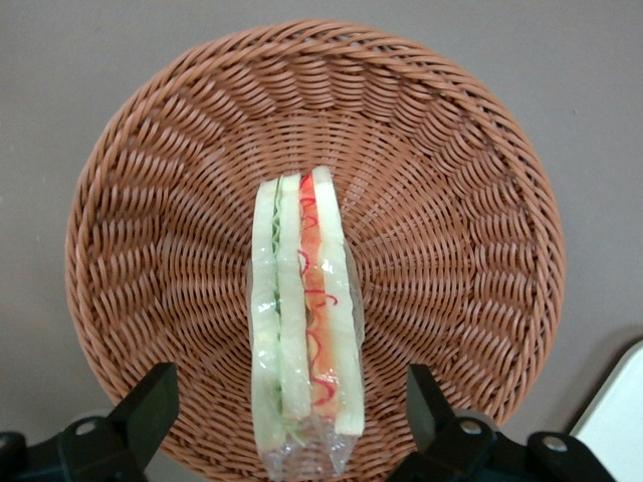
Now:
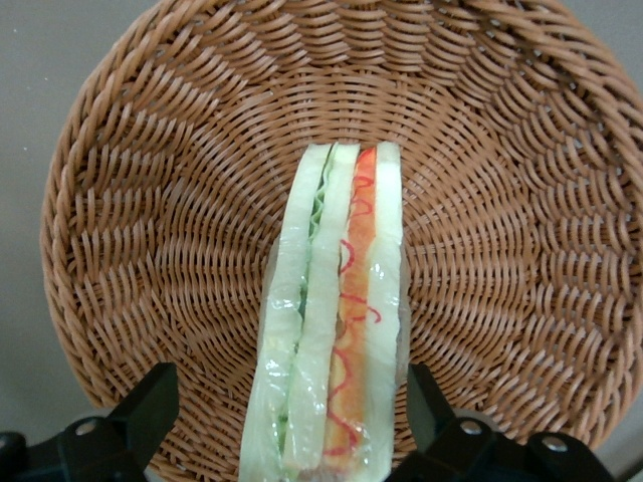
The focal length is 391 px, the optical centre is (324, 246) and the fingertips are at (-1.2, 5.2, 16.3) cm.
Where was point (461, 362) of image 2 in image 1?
[430, 326]
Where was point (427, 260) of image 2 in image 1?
[378, 250]
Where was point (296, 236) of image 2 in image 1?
[264, 255]
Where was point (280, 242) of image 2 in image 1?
[253, 263]
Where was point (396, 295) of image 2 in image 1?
[346, 282]
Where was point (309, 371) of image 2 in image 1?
[289, 349]
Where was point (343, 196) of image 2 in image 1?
[293, 216]
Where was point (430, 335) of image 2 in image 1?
[398, 310]
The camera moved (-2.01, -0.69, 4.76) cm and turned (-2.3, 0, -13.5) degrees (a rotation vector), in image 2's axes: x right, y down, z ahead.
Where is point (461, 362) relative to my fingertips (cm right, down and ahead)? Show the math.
Match in image 1: (430, 326)
Lens distortion: small
Without the rotation = (430, 326) rotated by (2.3, 0, 13.5) degrees = (410, 332)
Parallax in x = 410 - 461 = -51 px
Pixels from centre = 410 - 324 = 86 px
Depth = (focal length * move right - pixels from centre * move ahead) / parallax = (391 * (-2.01) - 86 * 4.76) / (-51) = (-785.91 - 409.36) / (-51) = -1195.27 / (-51) = 23.4 cm
Right of the camera = (x - centre x) * depth / focal length = (461 - 324) * 23.4 / 391 = 8.2 cm
Down from the camera = (y - centre y) * depth / focal length = (362 - 246) * 23.4 / 391 = 6.9 cm
From the fingertips = (right, down, depth) - fingertips = (8.2, 6.9, 23.4) - (-1.2, 5.2, 16.3) = (9.4, 1.7, 7.1) cm
Would the fingertips close on that exact spot? no
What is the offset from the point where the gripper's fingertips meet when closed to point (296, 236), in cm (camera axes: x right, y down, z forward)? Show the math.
Match in image 1: (264, 255)
Lens distortion: small
Without the rotation = (264, 255) rotated by (2.3, 0, 13.5) degrees = (265, 225)
Parallax in x = 265 - 296 = -31 px
Pixels from centre = 265 - 324 = -59 px
Depth = (focal length * move right - pixels from centre * move ahead) / parallax = (391 * (-2.01) - (-59) * 4.76) / (-31) = (-785.91 - (-280.84)) / (-31) = -505.07 / (-31) = 16.3 cm
Right of the camera = (x - centre x) * depth / focal length = (296 - 324) * 16.3 / 391 = -1.2 cm
Down from the camera = (y - centre y) * depth / focal length = (236 - 246) * 16.3 / 391 = -0.4 cm
From the fingertips = (right, down, depth) - fingertips = (-1.2, -0.4, 16.3) - (-1.2, 5.2, 16.3) = (0.0, -5.6, 0.0) cm
Would the fingertips close on that exact spot? no
